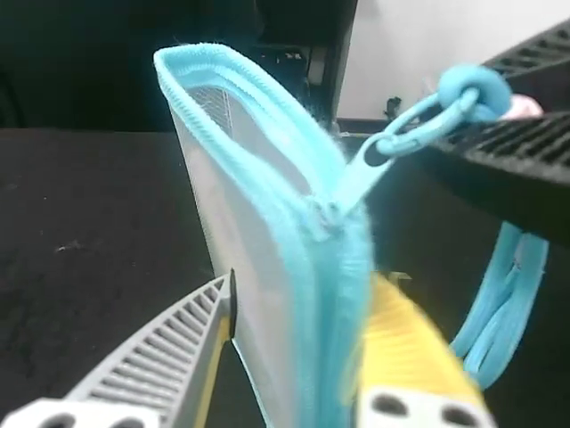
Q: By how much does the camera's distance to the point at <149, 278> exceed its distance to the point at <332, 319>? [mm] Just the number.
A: 244
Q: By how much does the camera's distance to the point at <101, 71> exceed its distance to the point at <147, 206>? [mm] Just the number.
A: 277
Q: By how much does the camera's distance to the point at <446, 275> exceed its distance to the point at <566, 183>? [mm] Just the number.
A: 287
